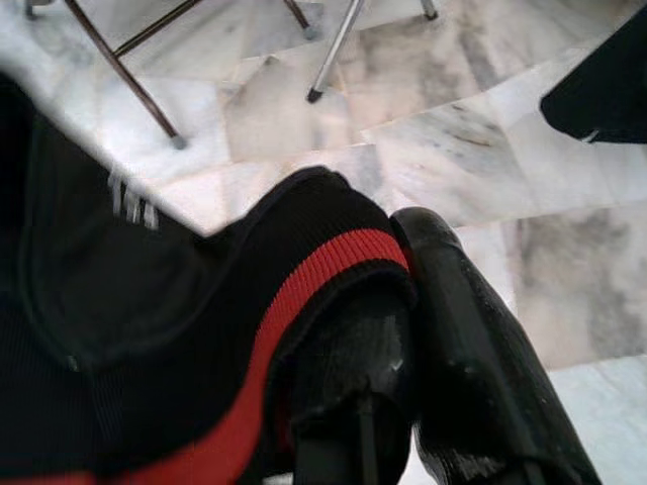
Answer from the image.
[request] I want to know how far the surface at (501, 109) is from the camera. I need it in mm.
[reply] ~1018 mm.
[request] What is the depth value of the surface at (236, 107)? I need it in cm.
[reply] ~99.8 cm.
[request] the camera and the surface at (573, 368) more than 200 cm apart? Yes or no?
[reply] No.
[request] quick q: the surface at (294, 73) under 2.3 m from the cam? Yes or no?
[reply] Yes.
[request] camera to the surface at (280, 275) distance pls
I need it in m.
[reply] ~0.070 m.
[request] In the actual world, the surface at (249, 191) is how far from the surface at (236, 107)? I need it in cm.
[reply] ~23.6 cm.
